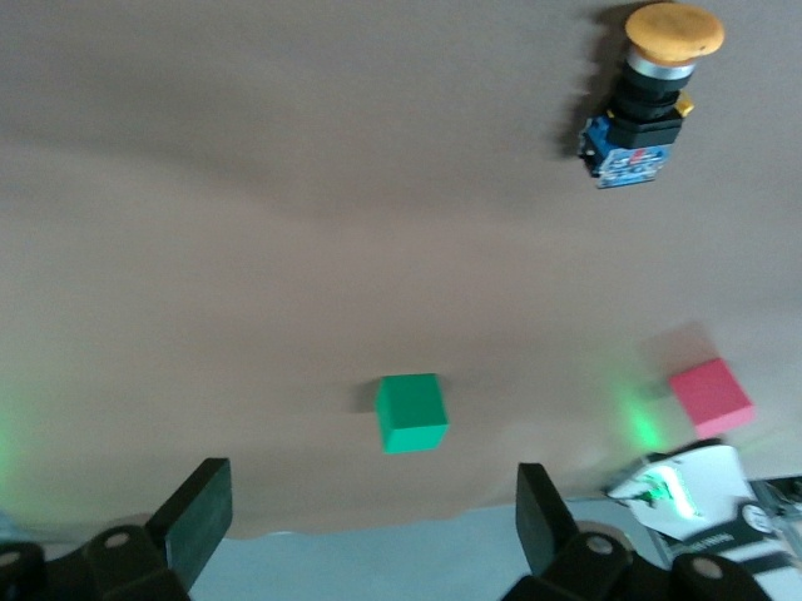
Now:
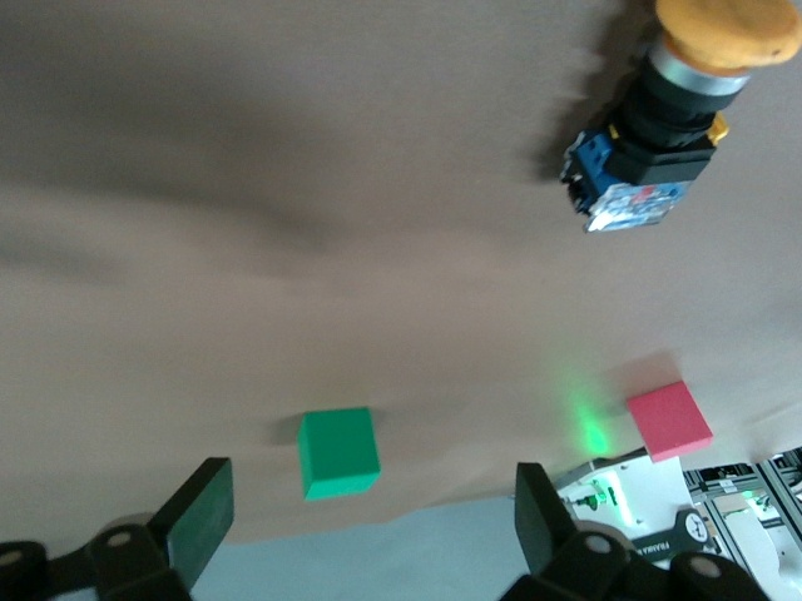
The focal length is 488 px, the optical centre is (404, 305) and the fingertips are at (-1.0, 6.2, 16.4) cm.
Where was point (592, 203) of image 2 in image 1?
[600, 165]
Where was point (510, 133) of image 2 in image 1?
[536, 122]
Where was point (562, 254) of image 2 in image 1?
[587, 220]
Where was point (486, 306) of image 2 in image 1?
[530, 271]
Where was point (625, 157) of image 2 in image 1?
[619, 129]
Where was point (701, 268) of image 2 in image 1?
[709, 233]
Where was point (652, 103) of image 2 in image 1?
[633, 90]
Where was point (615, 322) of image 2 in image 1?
[643, 288]
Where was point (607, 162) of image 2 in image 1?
[607, 135]
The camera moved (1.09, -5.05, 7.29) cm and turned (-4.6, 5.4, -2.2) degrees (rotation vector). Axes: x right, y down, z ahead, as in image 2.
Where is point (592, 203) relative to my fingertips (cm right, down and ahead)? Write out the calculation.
Same point in image 1: (600, 165)
Lens distortion: small
With the camera's turn undone = (600, 165) rotated by (4.6, -5.4, 2.2) degrees = (558, 134)
Disparity in y = 134 - 203 = -69 px
Pixels from centre = 134 - 305 = -171 px
Depth = (focal length × move down - pixels from centre × move ahead) / disparity = (488 × (-5.05) - (-171) × 7.29) / (-69) = (-2464.4 - (-1246.59)) / (-69) = -1217.81 / (-69) = 17.6 cm
Right of the camera = (x - centre x) × depth / focal length = (592 - 404) × 17.6 / 488 = 6.8 cm
Down from the camera = (y - centre y) × depth / focal length = (203 - 305) × 17.6 / 488 = -3.7 cm
Offset = (right, down, depth) - fingertips = (6.8, -3.7, 17.6) - (-1.0, 6.2, 16.4) = (7.8, -9.9, 1.2) cm
If I closed now, would that point be between the fingertips? no
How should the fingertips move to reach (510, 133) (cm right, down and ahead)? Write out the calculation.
Same point in image 1: (536, 122)
Lens distortion: small
With the camera's turn undone = (536, 122) rotated by (4.6, -5.4, 2.2) degrees = (499, 85)
Disparity in y = 85 - 133 = -48 px
Pixels from centre = 85 - 305 = -220 px
Depth = (focal length × move down - pixels from centre × move ahead) / disparity = (488 × (-5.05) - (-220) × 7.29) / (-48) = (-2464.4 - (-1603.8)) / (-48) = -860.6 / (-48) = 17.9 cm
Right of the camera = (x - centre x) × depth / focal length = (510 - 404) × 17.9 / 488 = 3.9 cm
Down from the camera = (y - centre y) × depth / focal length = (133 - 305) × 17.9 / 488 = -6.3 cm
Offset = (right, down, depth) - fingertips = (3.9, -6.3, 17.9) - (-1.0, 6.2, 16.4) = (4.9, -12.5, 1.5) cm
If I closed now, would that point be between the fingertips? no
